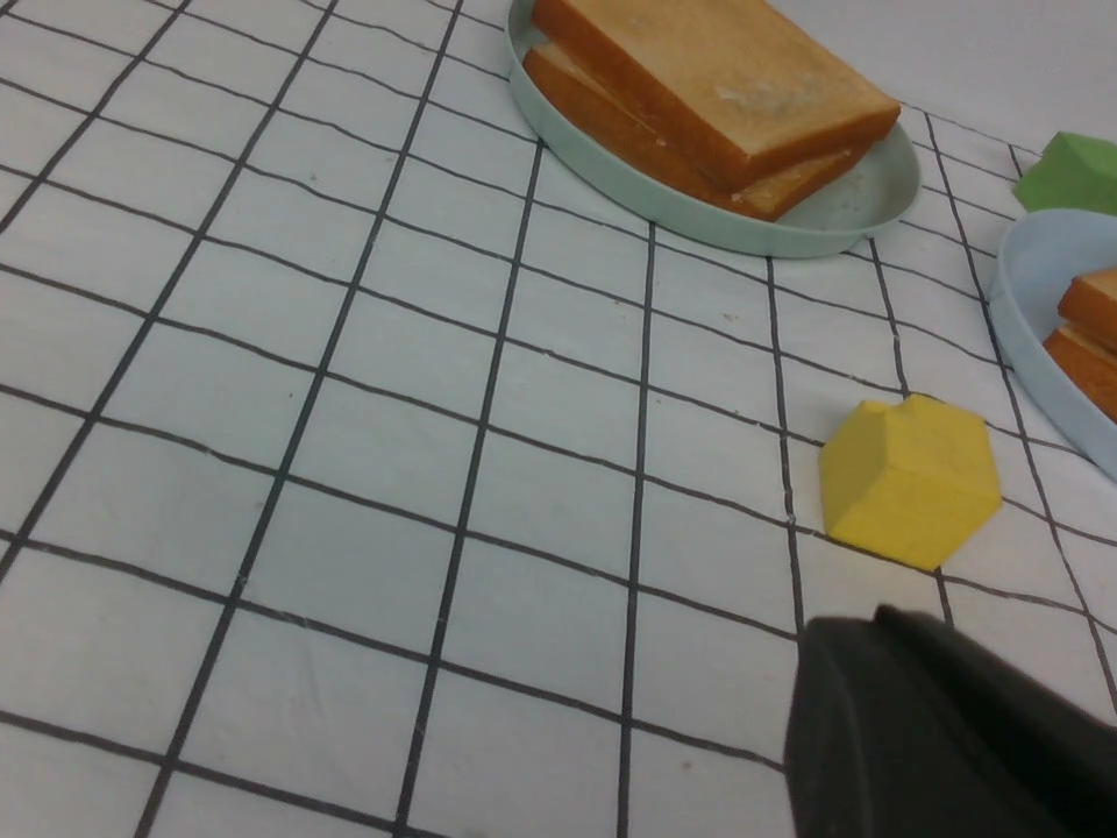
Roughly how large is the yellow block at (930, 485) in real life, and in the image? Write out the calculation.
Actual span ~ 5.2 cm
Edges: (823, 448), (998, 509)
Span in the image = sqrt((998 - 823)**2 + (509 - 448)**2) = 185 px
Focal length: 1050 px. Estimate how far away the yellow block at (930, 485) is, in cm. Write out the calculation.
Distance from the camera = focal length * actual span / span in the image = 1050 * 5.2 / 185 = 29.5 cm
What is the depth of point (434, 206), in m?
0.361
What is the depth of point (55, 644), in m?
0.218
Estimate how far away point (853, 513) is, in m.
0.301
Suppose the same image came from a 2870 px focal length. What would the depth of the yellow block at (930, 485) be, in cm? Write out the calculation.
Distance from the camera = focal length * actual span / span in the image = 2870 * 5.2 / 185 = 80.7 cm
